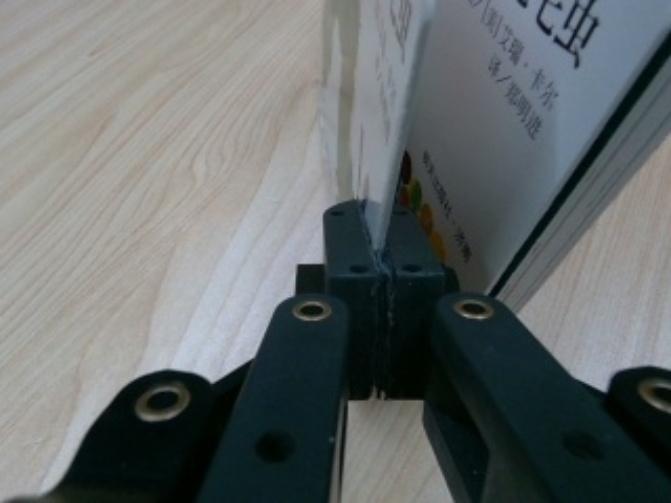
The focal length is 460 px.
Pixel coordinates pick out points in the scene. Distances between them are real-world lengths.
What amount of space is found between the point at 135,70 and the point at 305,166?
0.142 meters

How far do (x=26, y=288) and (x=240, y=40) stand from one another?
18.5 centimetres

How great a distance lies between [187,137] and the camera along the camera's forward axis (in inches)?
9.12

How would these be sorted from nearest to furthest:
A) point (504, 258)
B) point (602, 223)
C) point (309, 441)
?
1. point (309, 441)
2. point (504, 258)
3. point (602, 223)

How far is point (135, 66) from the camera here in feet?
0.902

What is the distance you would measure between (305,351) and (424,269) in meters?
0.029

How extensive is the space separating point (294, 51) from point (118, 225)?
144mm

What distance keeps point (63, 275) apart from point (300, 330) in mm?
161

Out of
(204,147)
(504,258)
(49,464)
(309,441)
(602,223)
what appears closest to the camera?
(309,441)

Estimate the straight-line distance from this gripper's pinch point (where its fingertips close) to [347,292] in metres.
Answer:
0.028

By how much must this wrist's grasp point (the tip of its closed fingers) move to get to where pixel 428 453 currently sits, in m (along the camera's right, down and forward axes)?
(0.019, 0.055, 0.025)

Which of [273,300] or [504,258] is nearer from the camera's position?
[504,258]

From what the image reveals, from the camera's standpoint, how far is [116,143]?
23.5cm

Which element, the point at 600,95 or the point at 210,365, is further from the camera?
the point at 210,365

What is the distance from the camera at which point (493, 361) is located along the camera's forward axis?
0.062 metres

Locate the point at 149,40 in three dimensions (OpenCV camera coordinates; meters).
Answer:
(-0.120, -0.136, 0.290)

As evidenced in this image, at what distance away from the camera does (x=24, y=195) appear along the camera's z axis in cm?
21.9

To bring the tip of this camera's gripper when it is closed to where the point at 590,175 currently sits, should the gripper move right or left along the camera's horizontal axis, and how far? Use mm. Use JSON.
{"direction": "right", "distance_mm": 29}

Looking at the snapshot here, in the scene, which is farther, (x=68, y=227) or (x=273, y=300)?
(x=68, y=227)

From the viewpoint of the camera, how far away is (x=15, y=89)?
27.5 cm

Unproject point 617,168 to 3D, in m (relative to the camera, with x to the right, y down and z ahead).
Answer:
(0.043, -0.012, 0.068)

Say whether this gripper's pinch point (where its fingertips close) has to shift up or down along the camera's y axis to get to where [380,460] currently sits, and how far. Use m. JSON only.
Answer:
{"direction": "down", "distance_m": 0.057}

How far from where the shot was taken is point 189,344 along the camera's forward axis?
0.166m

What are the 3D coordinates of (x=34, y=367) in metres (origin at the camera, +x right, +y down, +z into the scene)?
(-0.112, 0.043, 0.167)

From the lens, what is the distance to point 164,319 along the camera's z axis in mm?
173

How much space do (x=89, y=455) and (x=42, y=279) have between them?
0.552 ft

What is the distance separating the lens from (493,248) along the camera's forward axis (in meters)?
0.093
